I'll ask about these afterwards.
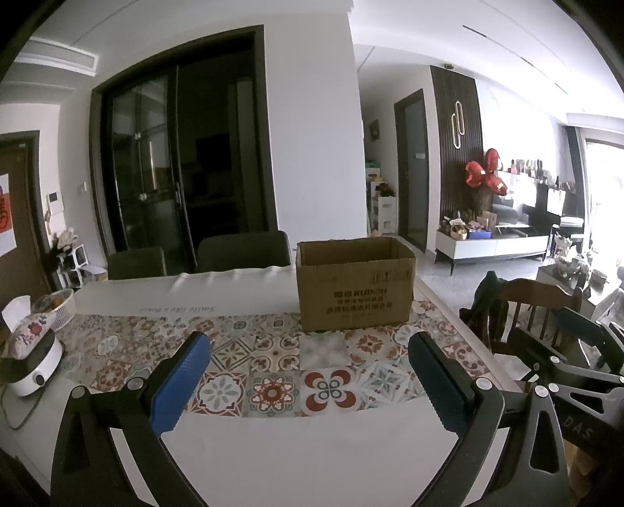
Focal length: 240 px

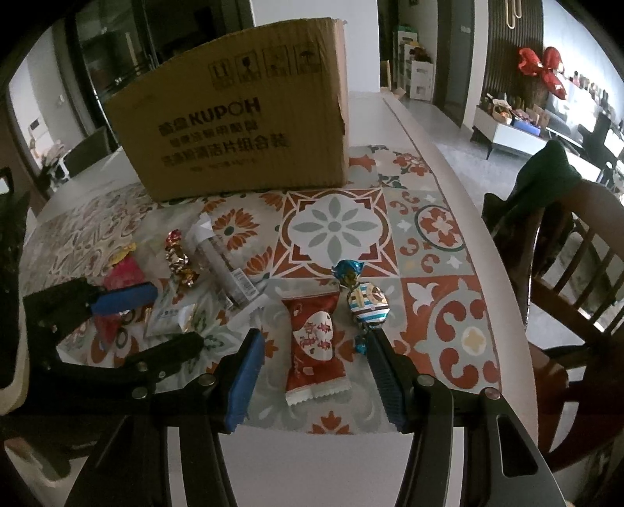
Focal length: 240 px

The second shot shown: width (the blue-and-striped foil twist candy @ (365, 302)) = 1.0 inches.
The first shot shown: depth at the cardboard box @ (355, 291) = 17.6 inches.
